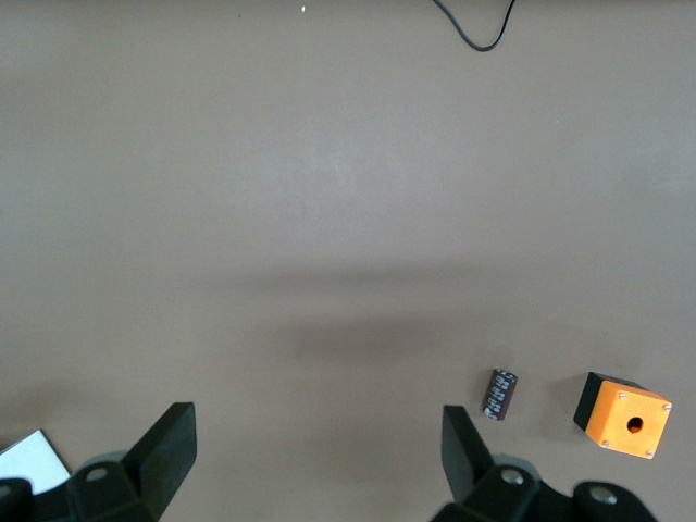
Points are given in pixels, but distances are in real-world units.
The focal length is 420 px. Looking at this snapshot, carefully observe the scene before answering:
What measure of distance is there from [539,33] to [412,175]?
23.9cm

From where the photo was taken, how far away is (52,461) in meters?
0.578

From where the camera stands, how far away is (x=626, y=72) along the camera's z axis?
0.534m

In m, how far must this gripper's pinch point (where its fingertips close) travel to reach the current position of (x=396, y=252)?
0.409

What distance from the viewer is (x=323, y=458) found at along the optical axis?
23.36 inches

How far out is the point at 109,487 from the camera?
10.2 cm

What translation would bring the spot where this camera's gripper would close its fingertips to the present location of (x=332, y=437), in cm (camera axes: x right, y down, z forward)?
(-1.5, 18.6, 42.6)

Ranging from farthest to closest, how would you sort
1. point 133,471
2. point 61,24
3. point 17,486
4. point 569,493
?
point 569,493 > point 61,24 > point 17,486 > point 133,471

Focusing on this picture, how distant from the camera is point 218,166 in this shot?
546 millimetres

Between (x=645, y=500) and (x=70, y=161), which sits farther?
(x=645, y=500)

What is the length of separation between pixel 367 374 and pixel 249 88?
1.339 feet

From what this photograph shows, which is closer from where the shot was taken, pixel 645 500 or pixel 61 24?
pixel 61 24

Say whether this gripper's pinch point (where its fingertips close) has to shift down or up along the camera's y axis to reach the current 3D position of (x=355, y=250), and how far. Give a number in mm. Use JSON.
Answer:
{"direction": "up", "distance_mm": 76}

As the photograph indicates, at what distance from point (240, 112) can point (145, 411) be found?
1.410ft

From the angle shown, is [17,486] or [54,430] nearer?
[17,486]

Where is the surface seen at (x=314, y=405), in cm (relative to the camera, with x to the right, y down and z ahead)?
(-5.0, 19.8, 58.4)

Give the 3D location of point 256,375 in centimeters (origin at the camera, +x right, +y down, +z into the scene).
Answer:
(-13.0, 15.6, 57.9)

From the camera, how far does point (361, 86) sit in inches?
21.07

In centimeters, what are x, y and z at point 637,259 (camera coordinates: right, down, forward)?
(38.7, -0.5, 56.2)

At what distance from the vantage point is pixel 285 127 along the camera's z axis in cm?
54.1

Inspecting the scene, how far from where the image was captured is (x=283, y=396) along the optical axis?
1.911 feet

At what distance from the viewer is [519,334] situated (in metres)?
0.573

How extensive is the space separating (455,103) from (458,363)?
1.134ft

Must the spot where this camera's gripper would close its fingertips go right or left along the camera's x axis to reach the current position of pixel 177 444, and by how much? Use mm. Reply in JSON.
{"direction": "left", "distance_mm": 45}

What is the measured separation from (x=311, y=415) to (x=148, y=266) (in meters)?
0.301

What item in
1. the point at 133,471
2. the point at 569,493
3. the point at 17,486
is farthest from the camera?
the point at 569,493

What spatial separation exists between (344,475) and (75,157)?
566 millimetres
